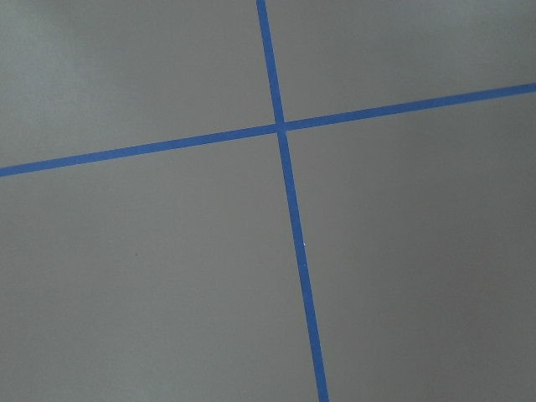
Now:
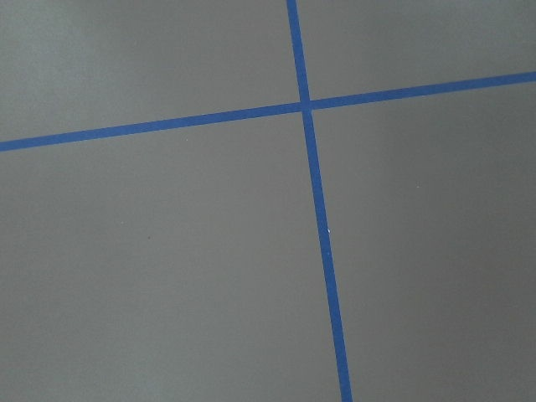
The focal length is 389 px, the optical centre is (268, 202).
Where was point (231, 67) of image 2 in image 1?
[210, 93]
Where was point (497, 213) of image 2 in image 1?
[462, 224]
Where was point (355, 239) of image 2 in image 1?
[329, 251]
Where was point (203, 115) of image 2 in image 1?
[186, 138]
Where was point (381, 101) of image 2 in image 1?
[350, 121]
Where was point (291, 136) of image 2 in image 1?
[267, 156]
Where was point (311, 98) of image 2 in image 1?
[286, 120]
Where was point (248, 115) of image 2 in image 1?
[227, 138]
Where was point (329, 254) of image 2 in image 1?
[305, 265]
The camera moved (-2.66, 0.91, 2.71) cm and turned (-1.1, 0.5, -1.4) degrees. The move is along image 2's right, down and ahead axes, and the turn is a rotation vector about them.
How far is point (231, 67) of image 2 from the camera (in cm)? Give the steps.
Match in image 1: (210, 93)
Lens distortion: small
Without the rotation = (210, 93) rotated by (1.1, -0.5, 1.4) degrees = (209, 83)
Parallax in x = 209 - 231 = -22 px
Pixels from centre = 209 - 268 = -59 px
Depth = (focal length * move right - pixels from centre * move ahead) / parallax = (389 * (-2.66) - (-59) * 2.71) / (-22) = (-1034.74 - (-159.89)) / (-22) = -874.85 / (-22) = 39.8 cm
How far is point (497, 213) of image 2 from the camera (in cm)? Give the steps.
Match in image 1: (462, 224)
Lens distortion: small
Without the rotation = (462, 224) rotated by (1.1, -0.5, 1.4) degrees = (457, 221)
Parallax in x = 457 - 497 = -40 px
Pixels from centre = 457 - 268 = 189 px
Depth = (focal length * move right - pixels from centre * move ahead) / parallax = (389 * (-2.66) - 189 * 2.71) / (-40) = (-1034.74 - 512.19) / (-40) = -1546.93 / (-40) = 38.7 cm
